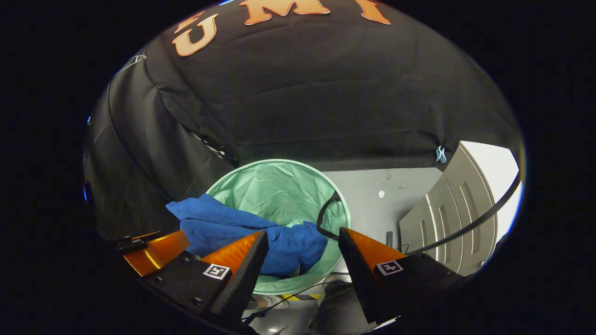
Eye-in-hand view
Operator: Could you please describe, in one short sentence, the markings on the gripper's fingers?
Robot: Each finger has a small square black-and-white marker on it.
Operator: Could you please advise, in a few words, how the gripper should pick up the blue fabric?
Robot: Pinch a raised fold and lift gently.
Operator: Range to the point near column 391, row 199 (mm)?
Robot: 952 millimeters
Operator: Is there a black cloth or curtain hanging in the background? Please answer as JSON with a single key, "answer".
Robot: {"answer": "yes"}
